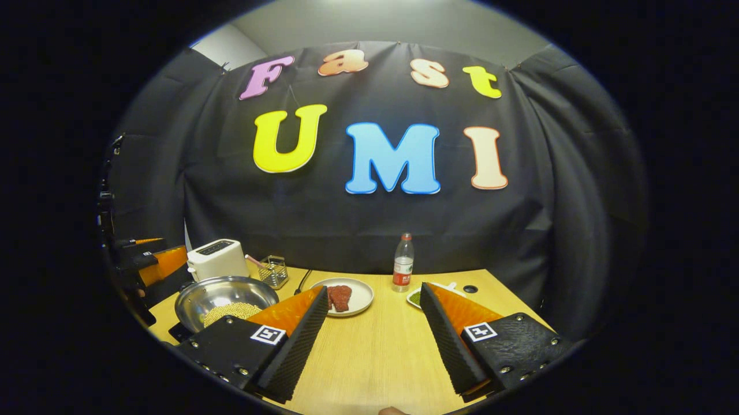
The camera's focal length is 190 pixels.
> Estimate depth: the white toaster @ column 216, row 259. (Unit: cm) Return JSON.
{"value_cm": 37.5}
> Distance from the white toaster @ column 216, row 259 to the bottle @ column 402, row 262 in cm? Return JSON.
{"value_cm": 56.1}
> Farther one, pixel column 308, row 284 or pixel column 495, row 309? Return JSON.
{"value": "pixel column 308, row 284"}
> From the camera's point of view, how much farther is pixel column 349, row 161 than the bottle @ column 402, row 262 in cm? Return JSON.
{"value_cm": 9.7}
